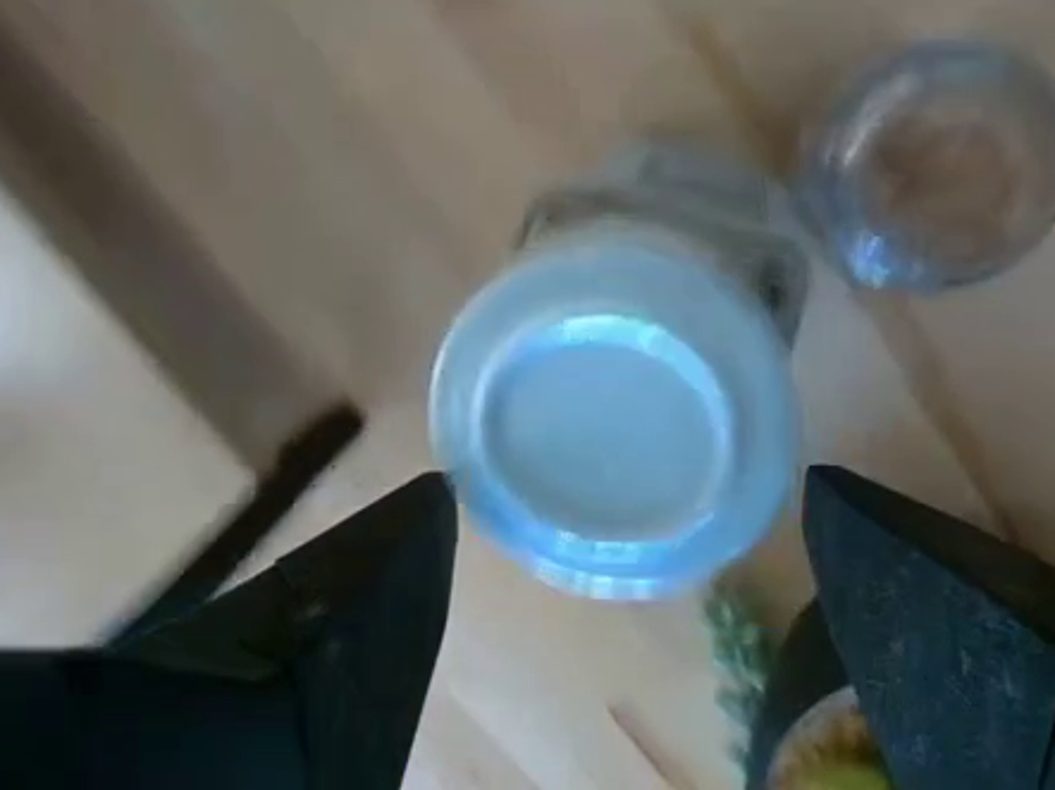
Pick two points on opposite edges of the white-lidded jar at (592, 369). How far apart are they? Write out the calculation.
Real size ≈ 4.5 cm
Edge pixels: (436, 365), (789, 375)
Size in pixels = √((789 - 436)² + (375 - 365)²) = 353 px
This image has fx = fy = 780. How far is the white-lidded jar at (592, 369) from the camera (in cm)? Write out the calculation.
Distance from the camera = focal length × real size / size in pixels = 780 × 4.5 / 353 = 9.9 cm
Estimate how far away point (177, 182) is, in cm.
21.4
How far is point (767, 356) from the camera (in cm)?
9.5
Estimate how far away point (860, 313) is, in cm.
18.6
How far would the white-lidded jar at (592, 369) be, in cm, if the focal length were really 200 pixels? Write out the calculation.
Distance from the camera = focal length × real size / size in pixels = 200 × 4.5 / 353 = 2.5 cm
